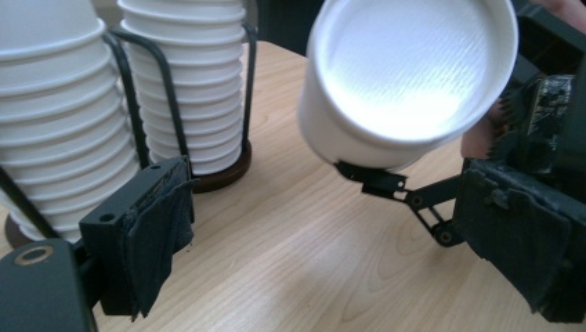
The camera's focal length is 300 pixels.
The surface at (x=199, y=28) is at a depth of 19.6 cm.
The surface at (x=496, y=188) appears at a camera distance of 8.0 cm.
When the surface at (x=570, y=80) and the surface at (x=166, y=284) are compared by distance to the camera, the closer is the surface at (x=570, y=80).
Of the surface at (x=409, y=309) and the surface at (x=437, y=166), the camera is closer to the surface at (x=409, y=309).
